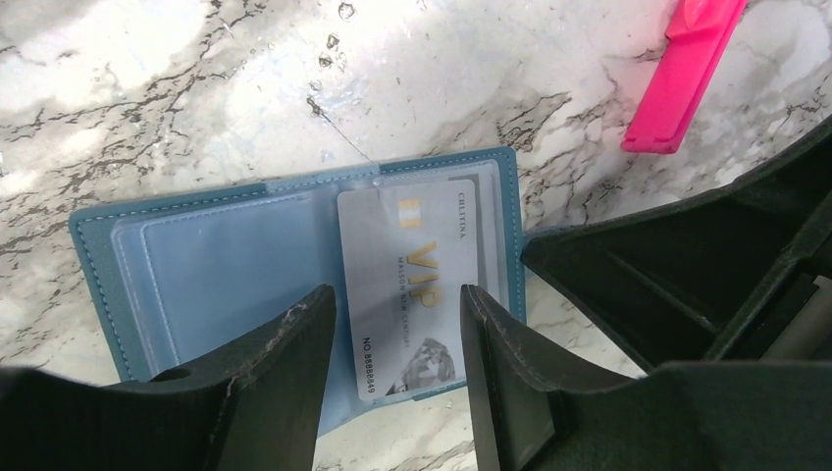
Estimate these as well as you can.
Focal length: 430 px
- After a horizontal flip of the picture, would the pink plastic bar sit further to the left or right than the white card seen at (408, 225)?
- left
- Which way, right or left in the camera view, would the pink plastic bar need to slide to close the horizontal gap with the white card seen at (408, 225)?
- left
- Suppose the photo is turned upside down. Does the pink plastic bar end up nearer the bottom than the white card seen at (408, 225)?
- yes
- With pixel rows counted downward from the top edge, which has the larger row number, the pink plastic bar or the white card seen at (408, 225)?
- the white card
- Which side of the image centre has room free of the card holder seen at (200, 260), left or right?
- right
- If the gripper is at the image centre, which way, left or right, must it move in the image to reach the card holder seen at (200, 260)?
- left
